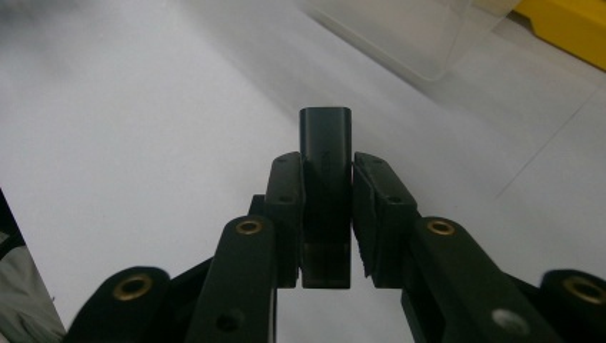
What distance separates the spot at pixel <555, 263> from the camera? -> Approximately 15 centimetres.
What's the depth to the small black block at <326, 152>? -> Approximately 9 centimetres.
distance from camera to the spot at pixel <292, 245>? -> Approximately 7 centimetres.
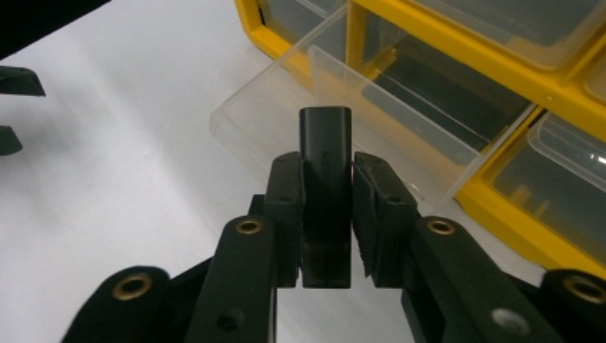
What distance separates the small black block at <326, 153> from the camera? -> Approximately 9 centimetres.
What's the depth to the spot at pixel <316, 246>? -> Approximately 9 centimetres.
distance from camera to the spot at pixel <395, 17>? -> Approximately 17 centimetres.
